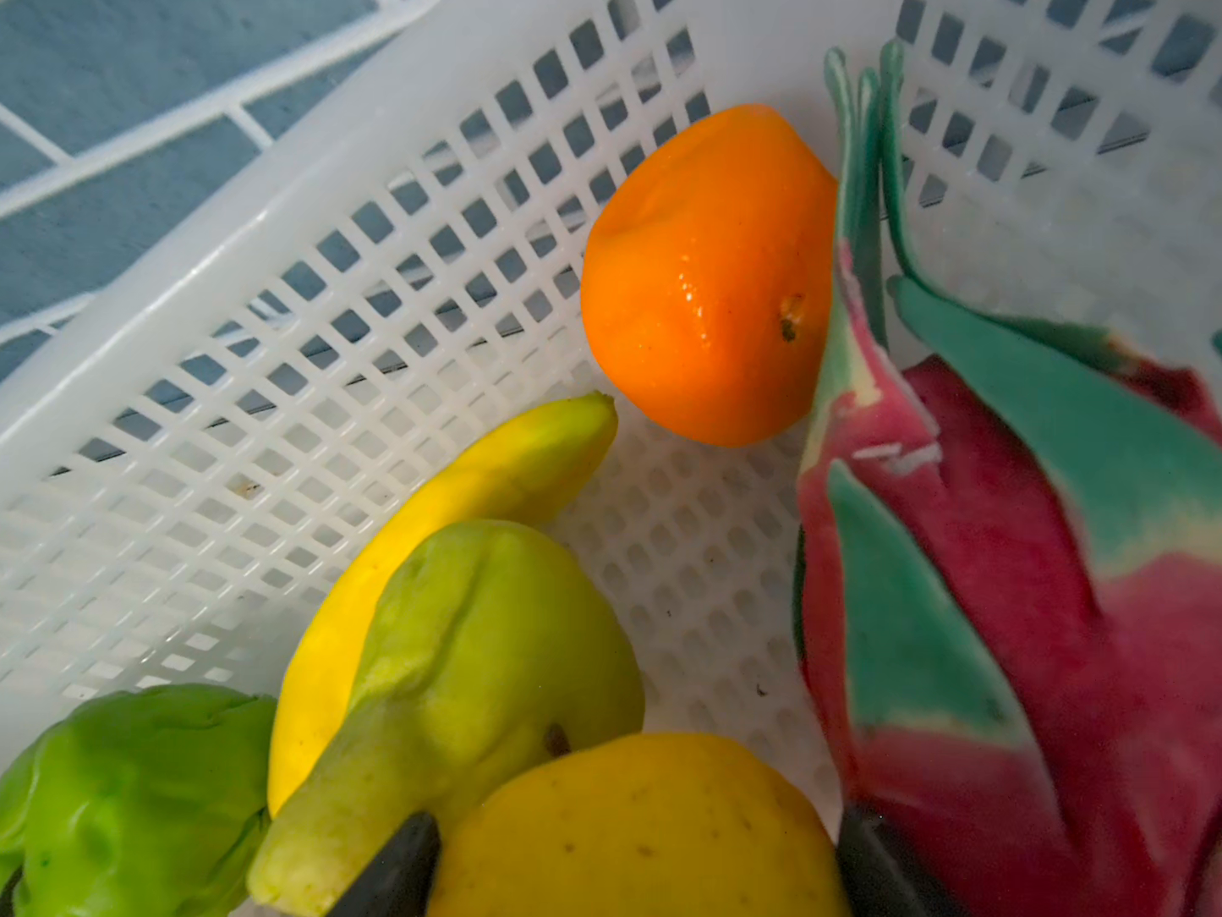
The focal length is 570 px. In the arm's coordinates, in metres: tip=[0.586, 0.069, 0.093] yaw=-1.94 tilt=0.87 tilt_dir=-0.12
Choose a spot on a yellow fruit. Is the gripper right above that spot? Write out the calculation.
Yellow fruit: pixel (641, 860)
Spot straight below the gripper: (626, 830)
Gap right in the picture: about 0.007 m
Gap up in the picture: about -0.002 m
Picture right, in the arm's axes = (cos(yaw), sin(yaw)) = (cos(-1.94), sin(-1.94)) = (-0.361, -0.933)
Picture up, in the arm's axes = (-sin(yaw), cos(yaw)) = (0.933, -0.361)
Move = gap right * picture right + gap up * picture up = 0.007 * (-0.361, -0.933) + (-0.002) * (0.933, -0.361) = (-0.004, -0.006) m
Target = tip + move = (0.586, 0.069) + (-0.004, -0.006) = (0.582, 0.063) m
Length of the move = sqrt((-0.004)^2 + (-0.006)^2) = 0.007 m
Lined up (within 0.02 m)? 0.007 < 0.02, so yes
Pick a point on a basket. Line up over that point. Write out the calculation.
Basket: pixel (159, 378)
Spot straight below the gripper: (626, 830)
Gap right in the picture: about -0.117 m
Gap up in the picture: about 0.091 m
Picture right, in the arm's axes = (cos(yaw), sin(yaw)) = (cos(-1.94), sin(-1.94)) = (-0.361, -0.933)
Picture up, in the arm's axes = (-sin(yaw), cos(yaw)) = (0.933, -0.361)
Move = gap right * picture right + gap up * picture up = -0.117 * (-0.361, -0.933) + 0.091 * (0.933, -0.361) = (0.127, 0.076) m
Target = tip + move = (0.586, 0.069) + (0.127, 0.076) = (0.713, 0.145) m
Length of the move = sqrt(0.127^2 + 0.076^2) = 0.148 m
Lined up already (within 0.02 m)? 0.148 >= 0.02, so no
